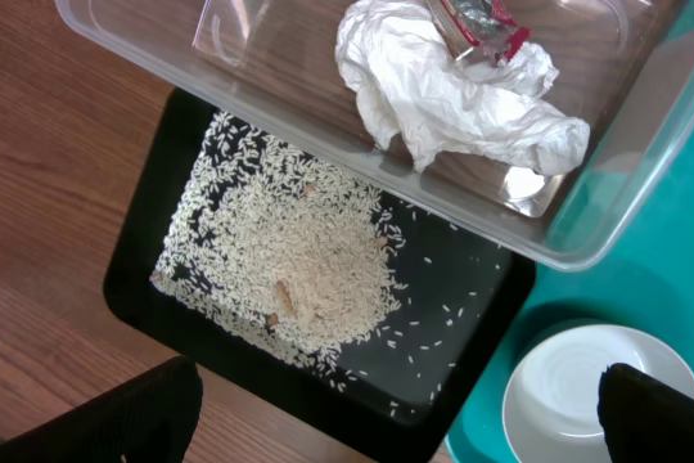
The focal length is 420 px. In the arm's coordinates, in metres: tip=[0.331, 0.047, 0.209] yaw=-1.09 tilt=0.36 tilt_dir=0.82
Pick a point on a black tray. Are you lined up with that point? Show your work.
Black tray: at (402, 437)
Spot straight below the gripper: (437, 244)
Offset right in the picture ≈ -0.023 m
Offset up in the picture ≈ -0.153 m
Picture right, in the arm's axes = (cos(yaw), sin(yaw)) = (cos(-1.09), sin(-1.09)) = (0.462, -0.887)
Picture up, in the arm's axes = (-sin(yaw), cos(yaw)) = (0.887, 0.462)
Move = offset right × picture right + offset up × picture up = -0.023 × (0.462, -0.887) + (-0.153) × (0.887, 0.462) = (-0.146, -0.050) m
Goal = tip + move = (0.331, 0.047) + (-0.146, -0.050) = (0.185, -0.003) m
Length of the move = √((-0.146)² + (-0.050)²) = 0.154 m
Lined up (within 0.02 m)? 0.154 ≥ 0.02, so no
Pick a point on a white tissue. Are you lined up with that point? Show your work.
White tissue: at (468, 109)
Spot straight below the gripper: (437, 244)
Offset right in the picture ≈ 0.018 m
Offset up in the picture ≈ 0.086 m
Picture right, in the arm's axes = (cos(yaw), sin(yaw)) = (cos(-1.09), sin(-1.09)) = (0.462, -0.887)
Picture up, in the arm's axes = (-sin(yaw), cos(yaw)) = (0.887, 0.462)
Move = offset right × picture right + offset up × picture up = 0.018 × (0.462, -0.887) + 0.086 × (0.887, 0.462) = (0.085, 0.024) m
Goal = tip + move = (0.331, 0.047) + (0.085, 0.024) = (0.416, 0.071) m
Length of the move = √(0.085² + 0.024²) = 0.088 m
Lined up (within 0.02 m)? 0.088 ≥ 0.02, so no
